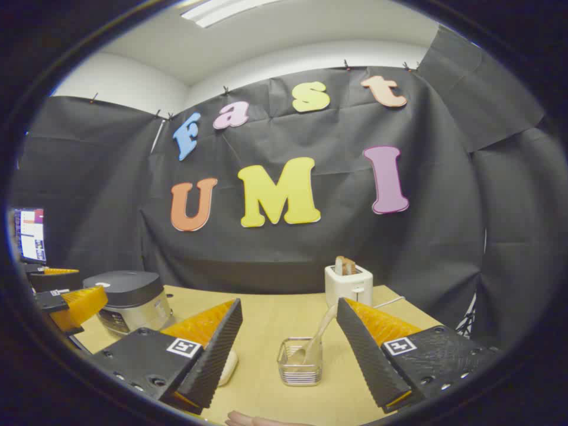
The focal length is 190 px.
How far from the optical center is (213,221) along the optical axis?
25.36 inches

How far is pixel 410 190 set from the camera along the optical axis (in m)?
0.497

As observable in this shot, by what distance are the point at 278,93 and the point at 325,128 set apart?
24.5 centimetres

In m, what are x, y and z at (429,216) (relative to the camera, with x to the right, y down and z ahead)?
(0.455, 0.000, 0.485)

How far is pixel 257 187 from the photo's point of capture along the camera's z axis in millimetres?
599

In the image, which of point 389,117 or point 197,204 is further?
point 197,204

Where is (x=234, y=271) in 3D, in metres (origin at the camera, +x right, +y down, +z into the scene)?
(-0.173, 0.227, 0.636)

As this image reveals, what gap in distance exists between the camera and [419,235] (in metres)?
0.500

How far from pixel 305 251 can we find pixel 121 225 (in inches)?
35.59

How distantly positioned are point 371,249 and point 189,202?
0.658 meters

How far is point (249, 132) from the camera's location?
554 mm

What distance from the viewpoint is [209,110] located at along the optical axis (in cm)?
63.5

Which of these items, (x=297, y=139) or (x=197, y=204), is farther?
(x=197, y=204)

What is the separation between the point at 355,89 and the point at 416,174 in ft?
1.131

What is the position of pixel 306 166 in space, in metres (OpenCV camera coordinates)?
(0.065, -0.153, 0.544)

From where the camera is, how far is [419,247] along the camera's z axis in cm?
49.7

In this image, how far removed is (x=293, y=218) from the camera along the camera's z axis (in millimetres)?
582

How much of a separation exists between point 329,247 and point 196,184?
517 millimetres

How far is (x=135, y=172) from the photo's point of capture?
68.5cm

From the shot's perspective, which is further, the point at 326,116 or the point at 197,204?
the point at 197,204

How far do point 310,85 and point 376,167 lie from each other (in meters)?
0.380
